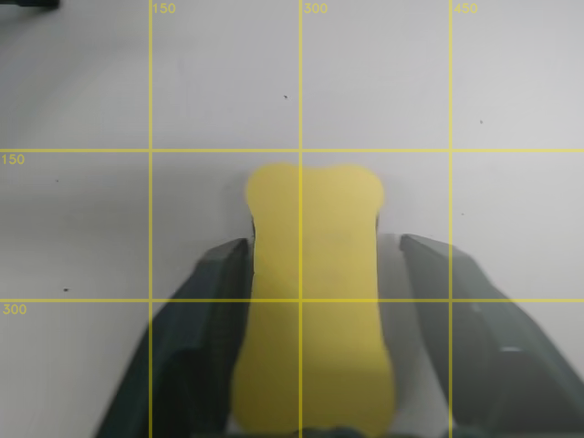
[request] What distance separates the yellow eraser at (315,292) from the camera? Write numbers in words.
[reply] eight centimetres
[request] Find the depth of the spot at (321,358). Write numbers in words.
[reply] eight centimetres
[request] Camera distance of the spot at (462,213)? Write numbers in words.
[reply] eleven centimetres
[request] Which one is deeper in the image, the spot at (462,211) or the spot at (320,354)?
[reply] the spot at (462,211)
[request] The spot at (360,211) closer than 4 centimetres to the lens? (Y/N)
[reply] N
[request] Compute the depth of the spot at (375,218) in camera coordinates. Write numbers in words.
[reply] ten centimetres
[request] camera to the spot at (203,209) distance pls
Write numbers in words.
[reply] eleven centimetres
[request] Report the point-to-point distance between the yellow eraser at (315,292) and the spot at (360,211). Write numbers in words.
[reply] three centimetres
